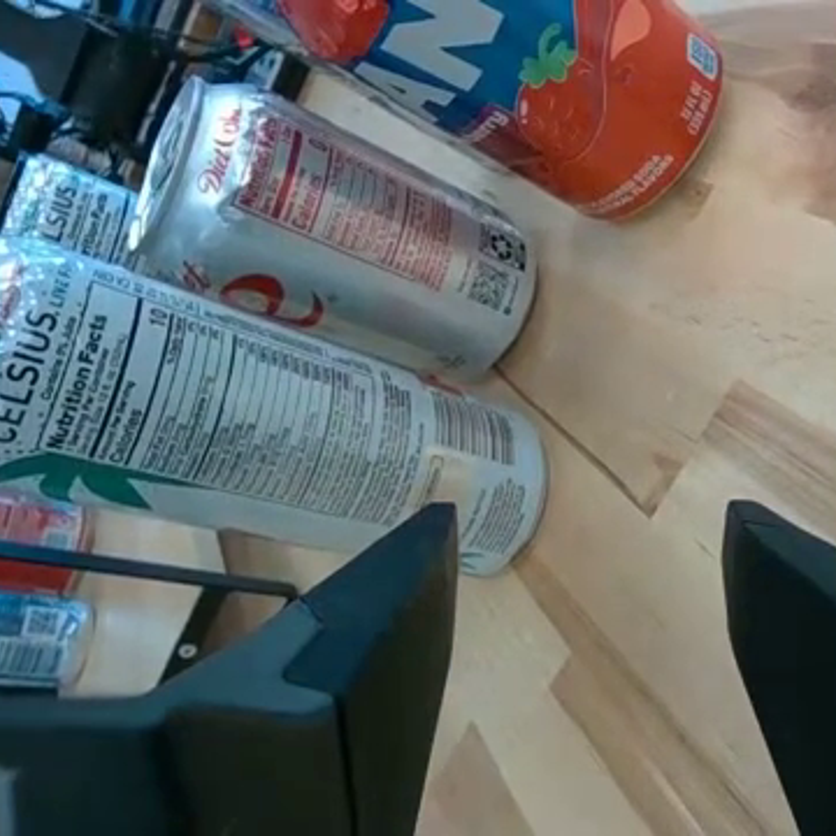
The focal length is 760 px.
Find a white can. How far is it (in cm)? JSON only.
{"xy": [135, 398], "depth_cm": 16.5}
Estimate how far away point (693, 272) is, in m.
0.220
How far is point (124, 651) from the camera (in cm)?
41.1
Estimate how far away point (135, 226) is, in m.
0.230
